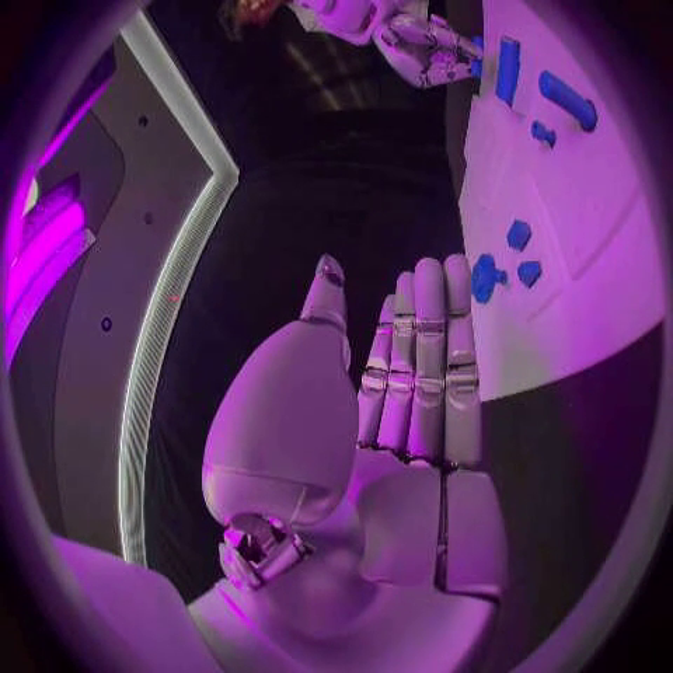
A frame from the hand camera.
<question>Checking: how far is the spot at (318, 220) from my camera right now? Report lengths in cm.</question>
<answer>That's 94.7 centimeters.</answer>
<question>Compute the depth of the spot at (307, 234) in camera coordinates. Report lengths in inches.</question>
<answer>36.9 inches, roughly.</answer>
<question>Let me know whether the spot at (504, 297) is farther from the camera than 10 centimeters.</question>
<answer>Yep</answer>
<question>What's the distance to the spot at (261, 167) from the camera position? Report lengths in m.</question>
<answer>1.450 meters, roughly.</answer>
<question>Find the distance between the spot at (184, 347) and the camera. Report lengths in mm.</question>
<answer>The camera is 1009 millimeters from the spot at (184, 347).</answer>
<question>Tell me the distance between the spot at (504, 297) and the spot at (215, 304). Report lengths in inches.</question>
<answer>About 50.0 inches.</answer>
